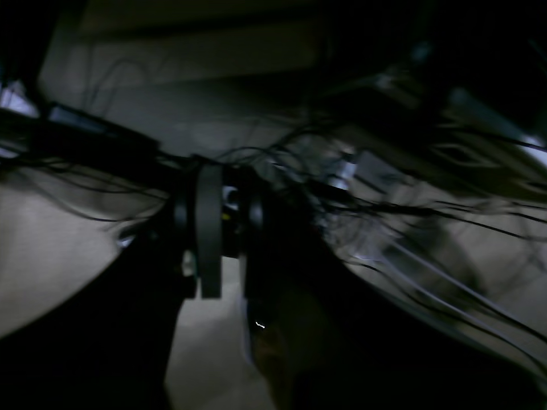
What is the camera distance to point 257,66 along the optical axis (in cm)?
43.2

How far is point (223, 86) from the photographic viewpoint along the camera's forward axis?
42.0cm

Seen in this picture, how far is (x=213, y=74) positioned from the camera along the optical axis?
0.412m

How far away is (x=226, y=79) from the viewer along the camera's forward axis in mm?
420

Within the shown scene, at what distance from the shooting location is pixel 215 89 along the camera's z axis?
417mm

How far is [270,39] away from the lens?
43.0cm
